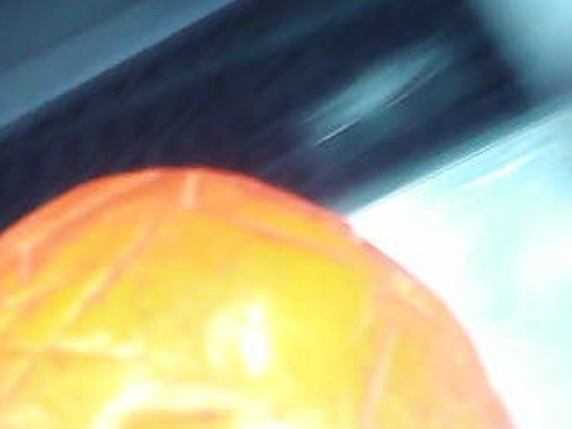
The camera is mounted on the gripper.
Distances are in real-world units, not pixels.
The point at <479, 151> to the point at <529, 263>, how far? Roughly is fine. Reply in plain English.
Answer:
Roughly 7 centimetres in a straight line.
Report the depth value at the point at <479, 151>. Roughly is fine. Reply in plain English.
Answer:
50 centimetres or so.
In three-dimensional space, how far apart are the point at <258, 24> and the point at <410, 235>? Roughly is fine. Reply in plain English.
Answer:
roughly 15 centimetres
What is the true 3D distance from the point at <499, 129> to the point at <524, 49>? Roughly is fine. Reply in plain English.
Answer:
Around 6 centimetres, point to point.
